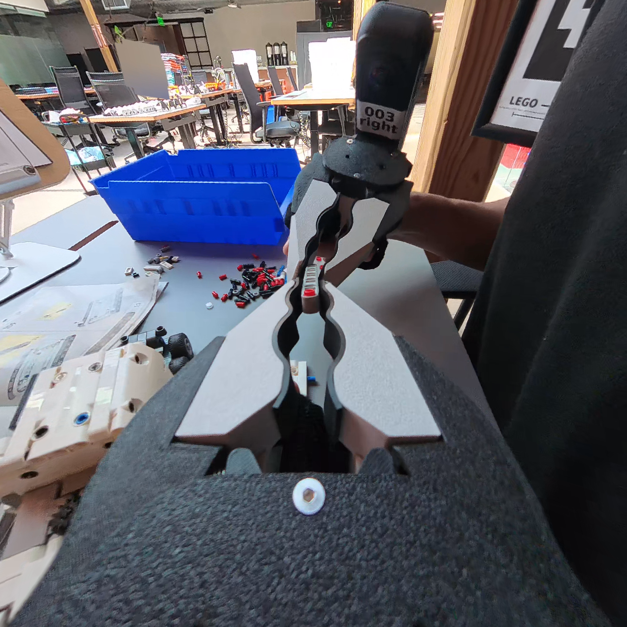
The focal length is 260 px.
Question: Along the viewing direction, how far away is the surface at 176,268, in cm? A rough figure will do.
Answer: 40 cm.

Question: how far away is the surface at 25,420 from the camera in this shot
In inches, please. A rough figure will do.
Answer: 5 in.

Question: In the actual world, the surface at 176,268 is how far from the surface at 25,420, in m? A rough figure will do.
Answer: 0.31 m.

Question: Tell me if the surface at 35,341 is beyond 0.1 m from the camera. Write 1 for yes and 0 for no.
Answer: 1

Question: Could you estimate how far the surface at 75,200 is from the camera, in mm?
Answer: 2771 mm.

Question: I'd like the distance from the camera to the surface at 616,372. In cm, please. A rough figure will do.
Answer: 12 cm.

